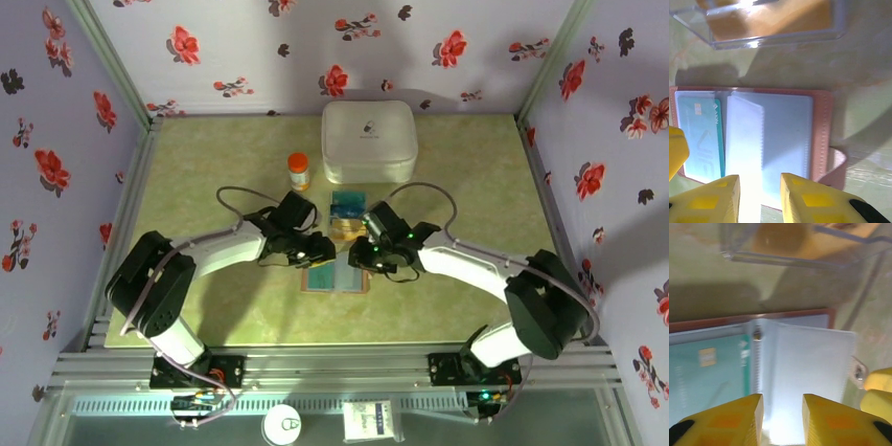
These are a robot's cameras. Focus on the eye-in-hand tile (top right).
how much to nudge the hand left or right for the teal credit card located at (702, 139) left 2.1 inches
how much to nudge the hand left or right for the open card holder located at (821, 134) right 1.8 inches
if the hand moves 1 inch straight ahead, does it still fall short of the open card holder located at (821, 134) yes
From the tips of the fingers, how far forward along the approach axis is the teal credit card located at (702, 139)? 3.1 inches
